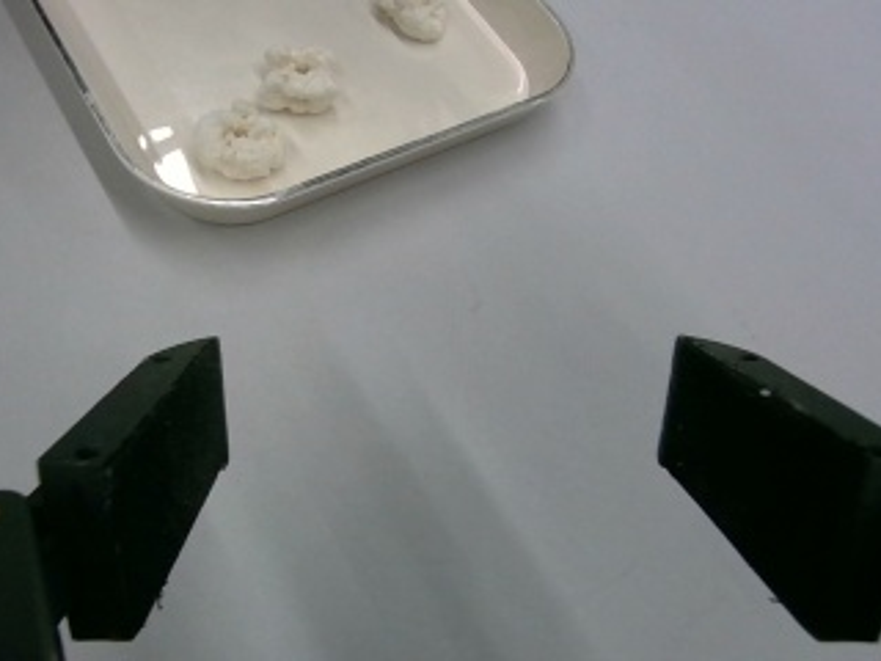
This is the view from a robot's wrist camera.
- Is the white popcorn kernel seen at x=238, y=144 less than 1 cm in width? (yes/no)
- No.
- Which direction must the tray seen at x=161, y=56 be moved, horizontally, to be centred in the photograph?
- Right.
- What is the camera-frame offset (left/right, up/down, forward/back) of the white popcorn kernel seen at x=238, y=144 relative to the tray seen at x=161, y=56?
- Right: 2.9 cm, down: 3.4 cm, back: 2.1 cm.
